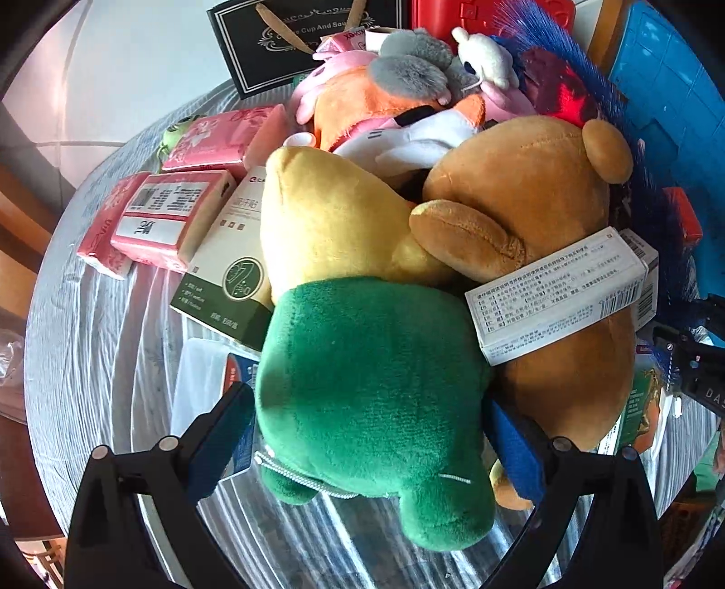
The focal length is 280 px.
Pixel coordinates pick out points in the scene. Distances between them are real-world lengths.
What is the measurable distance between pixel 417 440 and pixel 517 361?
0.050m

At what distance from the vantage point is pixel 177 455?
6.0cm

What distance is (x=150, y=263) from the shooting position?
8.23 inches

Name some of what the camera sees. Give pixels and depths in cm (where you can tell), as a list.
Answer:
- yellow-headed plush toy (371, 377): 8.9 cm
- green-white box (226, 272): 17.6 cm
- black gift bag (290, 41)
- brown bear (536, 194): 8.3 cm
- white medicine box (561, 295): 7.8 cm

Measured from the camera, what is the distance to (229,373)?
5.58 inches

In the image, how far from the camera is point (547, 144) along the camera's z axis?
7.5 centimetres

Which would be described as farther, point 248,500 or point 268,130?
point 268,130

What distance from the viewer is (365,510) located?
0.153 meters

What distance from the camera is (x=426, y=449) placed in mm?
80

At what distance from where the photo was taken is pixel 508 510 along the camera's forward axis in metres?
0.141

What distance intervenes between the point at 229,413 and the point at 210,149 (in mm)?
236

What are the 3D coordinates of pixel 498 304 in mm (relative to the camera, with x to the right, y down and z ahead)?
(49, -1, 91)

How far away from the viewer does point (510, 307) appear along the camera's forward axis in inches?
3.45

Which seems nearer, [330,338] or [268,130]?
[330,338]

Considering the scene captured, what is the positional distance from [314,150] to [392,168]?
0.045 m

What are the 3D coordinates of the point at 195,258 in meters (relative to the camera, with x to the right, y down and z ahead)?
(-0.125, -0.036, 0.182)

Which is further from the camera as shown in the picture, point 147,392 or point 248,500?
point 147,392

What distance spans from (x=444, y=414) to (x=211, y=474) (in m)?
0.079
